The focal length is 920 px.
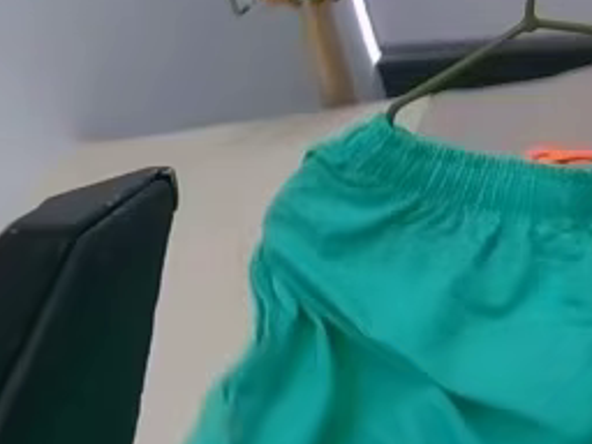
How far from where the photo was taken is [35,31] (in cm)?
87.1

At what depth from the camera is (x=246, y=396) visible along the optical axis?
409mm

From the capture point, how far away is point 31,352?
0.070m

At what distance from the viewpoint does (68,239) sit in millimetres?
80

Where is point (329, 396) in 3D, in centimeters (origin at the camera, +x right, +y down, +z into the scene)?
(1.5, 7.5, 39.9)

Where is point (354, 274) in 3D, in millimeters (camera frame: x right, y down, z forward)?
(28, 24, 429)

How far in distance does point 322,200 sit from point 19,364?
37.8 cm

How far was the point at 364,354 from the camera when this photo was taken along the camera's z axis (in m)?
0.412

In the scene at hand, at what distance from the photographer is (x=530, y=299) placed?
402mm

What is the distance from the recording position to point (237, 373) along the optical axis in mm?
421

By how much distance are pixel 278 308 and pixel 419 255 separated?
0.070 m

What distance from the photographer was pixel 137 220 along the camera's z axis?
0.092 metres

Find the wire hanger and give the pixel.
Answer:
(533, 17)
